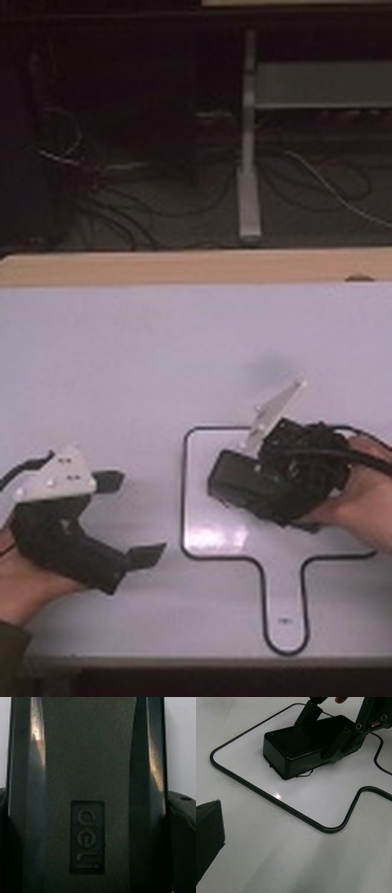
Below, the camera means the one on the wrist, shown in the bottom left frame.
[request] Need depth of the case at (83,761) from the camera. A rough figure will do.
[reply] 3 in
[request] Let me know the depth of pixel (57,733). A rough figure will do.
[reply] 3 in
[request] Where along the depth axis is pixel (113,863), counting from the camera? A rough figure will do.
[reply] 3 in
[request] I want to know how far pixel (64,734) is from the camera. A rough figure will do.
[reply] 3 in
